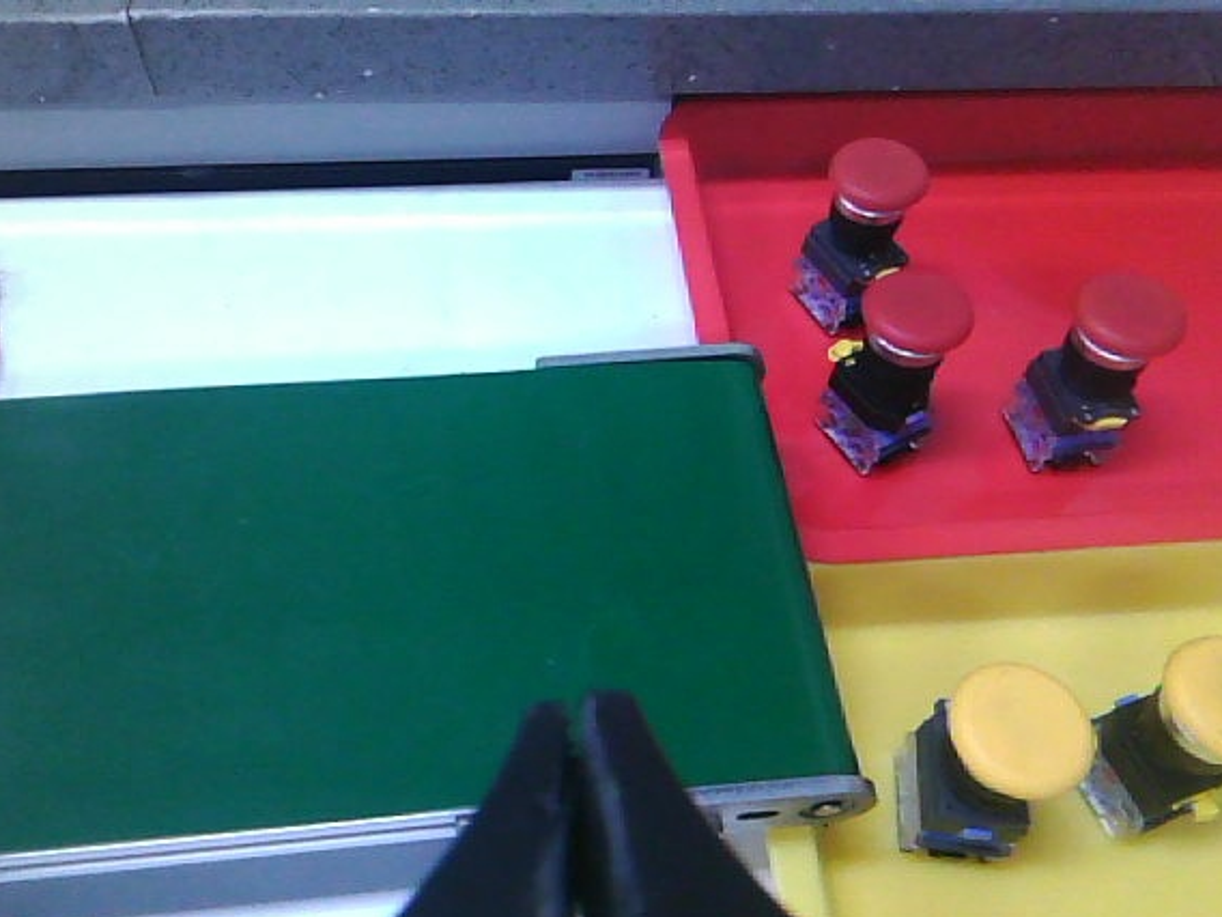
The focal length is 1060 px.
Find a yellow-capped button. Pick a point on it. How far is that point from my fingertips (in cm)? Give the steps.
Where the fingertips would meet: pixel (599, 782), depth ≈ 11.7 cm
Yellow-capped button: pixel (1020, 730), depth ≈ 28.4 cm
Ahead = object depth - fingertip depth = 28.4 - 11.7 = 16.7 cm
Right of the fingertips ≈ 11.6 cm
Down from the fingertips ≈ 3.2 cm
Total distance = √(ahead² + right² + down²) = √(16.7² + 11.6² + 3.2²) = 20.6 cm
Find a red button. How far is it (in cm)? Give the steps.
Pixel: (876, 173)
Edges: (831, 176), (928, 176)
Span in the image = 928 - 831 = 97 px
Real span ≈ 3.6 cm
Depth = focal length · real span / span in the image = 1060 · 3.6 / 97 = 39.3 cm
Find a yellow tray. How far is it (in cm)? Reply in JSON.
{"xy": [1169, 905], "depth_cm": 33.1}
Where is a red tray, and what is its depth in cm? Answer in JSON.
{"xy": [1059, 188], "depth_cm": 52.0}
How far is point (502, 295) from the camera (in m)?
0.474
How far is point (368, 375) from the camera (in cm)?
44.6
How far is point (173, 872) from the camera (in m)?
0.284
